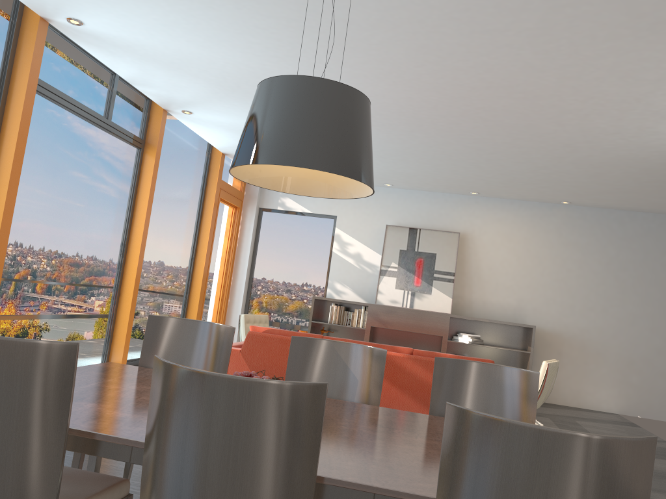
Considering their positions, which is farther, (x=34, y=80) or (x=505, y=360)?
(x=505, y=360)

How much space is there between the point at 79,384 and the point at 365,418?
1.14 metres

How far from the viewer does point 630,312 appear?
29.3 ft

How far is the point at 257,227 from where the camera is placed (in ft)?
33.3

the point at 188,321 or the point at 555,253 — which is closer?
the point at 188,321

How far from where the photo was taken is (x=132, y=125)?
664cm

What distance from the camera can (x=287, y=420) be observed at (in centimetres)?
138

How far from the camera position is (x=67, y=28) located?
4910mm

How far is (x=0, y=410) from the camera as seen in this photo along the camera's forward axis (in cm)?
149

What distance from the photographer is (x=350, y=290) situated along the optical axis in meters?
9.70

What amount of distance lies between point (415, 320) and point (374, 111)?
12.7 ft

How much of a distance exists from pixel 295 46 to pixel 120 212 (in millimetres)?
3139

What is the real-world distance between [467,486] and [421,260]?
8097mm

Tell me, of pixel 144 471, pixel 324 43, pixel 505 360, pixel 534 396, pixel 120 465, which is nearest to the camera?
pixel 144 471

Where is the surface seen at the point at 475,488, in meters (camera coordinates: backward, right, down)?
(-1.30, 0.32, 0.55)

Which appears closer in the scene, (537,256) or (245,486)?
(245,486)

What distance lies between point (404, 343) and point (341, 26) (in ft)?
18.4

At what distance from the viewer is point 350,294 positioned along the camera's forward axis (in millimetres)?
9687

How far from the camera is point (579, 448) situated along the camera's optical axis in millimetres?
1214

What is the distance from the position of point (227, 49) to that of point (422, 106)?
77.0 inches

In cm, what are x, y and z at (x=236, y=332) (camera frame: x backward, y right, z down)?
(-981, -164, 151)

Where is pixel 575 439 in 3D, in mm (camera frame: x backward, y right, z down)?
(-1214, 510, 411)

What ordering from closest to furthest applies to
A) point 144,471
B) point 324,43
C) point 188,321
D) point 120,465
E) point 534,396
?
point 144,471
point 534,396
point 188,321
point 120,465
point 324,43
